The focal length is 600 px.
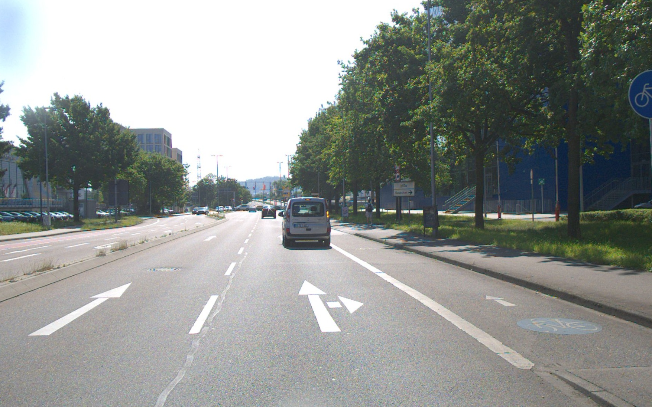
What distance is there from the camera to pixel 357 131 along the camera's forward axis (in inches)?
1999

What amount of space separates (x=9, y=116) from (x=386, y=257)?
35773 millimetres

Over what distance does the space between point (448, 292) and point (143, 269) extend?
7678 mm

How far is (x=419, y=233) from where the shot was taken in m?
27.2

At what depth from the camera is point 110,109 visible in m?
67.6

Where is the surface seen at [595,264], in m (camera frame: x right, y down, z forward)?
(5.67, 1.23, 12.65)

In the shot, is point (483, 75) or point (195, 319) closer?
point (195, 319)

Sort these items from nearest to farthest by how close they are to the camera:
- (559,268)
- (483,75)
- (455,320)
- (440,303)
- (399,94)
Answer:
(455,320) < (440,303) < (559,268) < (483,75) < (399,94)

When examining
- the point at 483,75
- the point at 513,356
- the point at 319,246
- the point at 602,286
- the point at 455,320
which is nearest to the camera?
the point at 513,356

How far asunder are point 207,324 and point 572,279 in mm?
6630

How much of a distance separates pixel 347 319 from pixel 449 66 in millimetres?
15758

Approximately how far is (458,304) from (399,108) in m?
21.4

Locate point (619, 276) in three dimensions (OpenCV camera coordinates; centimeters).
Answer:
(526, 125, 1075)

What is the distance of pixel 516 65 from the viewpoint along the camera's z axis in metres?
24.2

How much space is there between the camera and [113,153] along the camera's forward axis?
6607 centimetres

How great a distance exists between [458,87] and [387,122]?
8814mm

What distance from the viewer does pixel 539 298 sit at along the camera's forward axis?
9.53 metres

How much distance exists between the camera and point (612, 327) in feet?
23.9

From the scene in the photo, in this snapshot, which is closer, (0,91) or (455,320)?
(455,320)

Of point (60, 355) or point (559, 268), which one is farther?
point (559, 268)

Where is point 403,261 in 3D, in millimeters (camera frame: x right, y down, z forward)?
(2057, 1463, 15972)

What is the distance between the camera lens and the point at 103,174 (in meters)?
65.7

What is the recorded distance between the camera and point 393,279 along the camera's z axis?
39.4 ft
